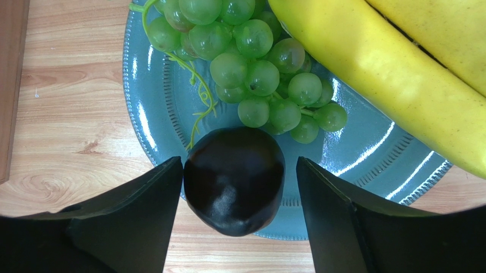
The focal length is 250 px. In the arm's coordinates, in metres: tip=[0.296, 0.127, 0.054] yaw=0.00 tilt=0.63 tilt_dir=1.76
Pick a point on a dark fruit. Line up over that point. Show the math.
Dark fruit: at (234, 179)
Spot straight below the gripper: (238, 163)
Error right in the image ≈ 0.002 m
Error up in the image ≈ 0.002 m
Image right, in the arm's axes = (cos(yaw), sin(yaw)) = (cos(0.00), sin(0.00)) = (1.000, 0.000)
Image up, in the arm's axes = (-sin(yaw), cos(yaw)) = (0.000, 1.000)
Move = error right × image right + error up × image up = 0.002 × (1.000, 0.000) + 0.002 × (0.000, 1.000) = (0.002, 0.002) m
New position = tip + move = (0.296, 0.127) + (0.002, 0.002) = (0.298, 0.129) m
Distance to move = √(0.002² + 0.002²) = 0.003 m
Already lined up (within 0.02 m)? 0.003 < 0.02, so yes
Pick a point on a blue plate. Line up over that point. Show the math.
Blue plate: at (154, 102)
Spot straight below the gripper: (238, 163)
Error right in the image ≈ -0.062 m
Error up in the image ≈ 0.034 m
Image right, in the arm's axes = (cos(yaw), sin(yaw)) = (cos(0.00), sin(0.00)) = (1.000, 0.000)
Image up, in the arm's axes = (-sin(yaw), cos(yaw)) = (0.000, 1.000)
Move = error right × image right + error up × image up = -0.062 × (1.000, 0.000) + 0.034 × (0.000, 1.000) = (-0.062, 0.034) m
New position = tip + move = (0.296, 0.127) + (-0.062, 0.034) = (0.234, 0.161) m
Distance to move = √((-0.062)² + 0.034²) = 0.071 m
Already lined up (within 0.02 m)? 0.071 ≥ 0.02, so no
